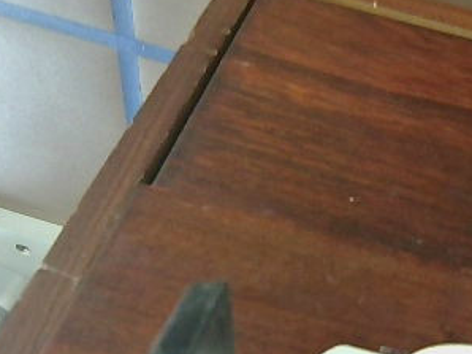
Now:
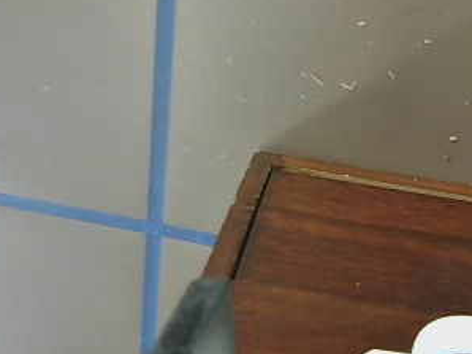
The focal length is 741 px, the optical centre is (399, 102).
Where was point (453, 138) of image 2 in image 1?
out of view
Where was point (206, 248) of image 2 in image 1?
hidden
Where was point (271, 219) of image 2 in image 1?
[240, 73]
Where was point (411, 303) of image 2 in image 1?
[429, 245]
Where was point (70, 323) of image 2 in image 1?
[50, 138]
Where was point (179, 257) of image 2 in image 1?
hidden
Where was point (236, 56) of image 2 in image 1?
out of view
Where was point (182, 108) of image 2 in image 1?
out of view
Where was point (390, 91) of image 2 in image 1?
out of view
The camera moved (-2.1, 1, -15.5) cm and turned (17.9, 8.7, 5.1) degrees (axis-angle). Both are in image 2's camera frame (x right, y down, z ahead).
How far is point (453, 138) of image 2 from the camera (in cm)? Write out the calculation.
Same point in image 1: out of view, so can't triangulate
Depth by eye ≈ 42.5 cm
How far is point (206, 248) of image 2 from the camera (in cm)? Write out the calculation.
Same point in image 1: hidden, so can't triangulate
Depth by eye ≈ 47.1 cm
